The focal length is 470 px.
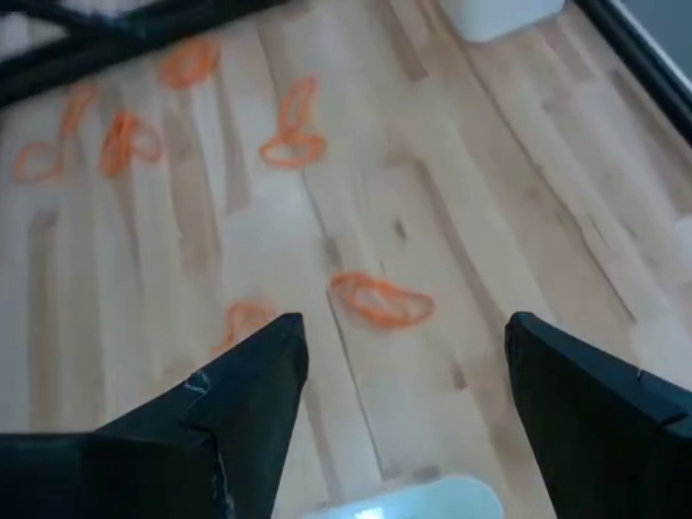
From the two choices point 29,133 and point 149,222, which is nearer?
point 149,222

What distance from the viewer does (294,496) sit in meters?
0.37

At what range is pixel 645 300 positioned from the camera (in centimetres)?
36.9

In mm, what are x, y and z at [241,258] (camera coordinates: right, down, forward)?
(-101, -1, 464)

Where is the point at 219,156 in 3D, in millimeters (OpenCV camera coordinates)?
(-138, -114, 523)

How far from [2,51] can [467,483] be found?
810 mm

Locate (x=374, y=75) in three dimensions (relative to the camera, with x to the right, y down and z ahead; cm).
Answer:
(3.2, -20.7, 52.5)

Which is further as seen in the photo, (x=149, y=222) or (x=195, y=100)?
(x=195, y=100)

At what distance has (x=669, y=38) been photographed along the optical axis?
146.6 cm

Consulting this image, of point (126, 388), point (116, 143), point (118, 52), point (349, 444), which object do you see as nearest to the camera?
point (349, 444)

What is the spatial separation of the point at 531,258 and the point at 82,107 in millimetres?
565

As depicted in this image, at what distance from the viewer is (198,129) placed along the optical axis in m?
0.55

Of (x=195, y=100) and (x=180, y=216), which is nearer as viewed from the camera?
(x=180, y=216)

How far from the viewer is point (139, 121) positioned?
1.873ft

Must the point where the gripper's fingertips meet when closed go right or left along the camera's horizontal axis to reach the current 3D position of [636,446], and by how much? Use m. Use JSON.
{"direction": "right", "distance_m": 0.024}

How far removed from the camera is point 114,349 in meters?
0.45

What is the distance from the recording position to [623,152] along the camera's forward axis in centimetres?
42.4

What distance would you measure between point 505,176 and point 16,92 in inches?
24.57

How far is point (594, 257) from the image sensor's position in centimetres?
39.1

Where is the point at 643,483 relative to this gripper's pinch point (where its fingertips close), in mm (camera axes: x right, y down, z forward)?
(24, 12, -48)

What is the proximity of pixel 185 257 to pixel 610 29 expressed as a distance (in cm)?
50.0

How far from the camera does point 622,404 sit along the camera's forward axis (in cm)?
6.4

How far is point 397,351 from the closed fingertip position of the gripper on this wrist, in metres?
0.29

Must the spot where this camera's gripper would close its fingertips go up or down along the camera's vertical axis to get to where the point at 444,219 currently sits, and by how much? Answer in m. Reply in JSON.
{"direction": "up", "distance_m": 0.056}

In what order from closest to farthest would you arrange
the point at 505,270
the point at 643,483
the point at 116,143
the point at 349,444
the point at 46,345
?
the point at 643,483
the point at 349,444
the point at 505,270
the point at 46,345
the point at 116,143

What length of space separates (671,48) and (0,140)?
1.79 m

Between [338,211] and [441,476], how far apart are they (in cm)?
25.3
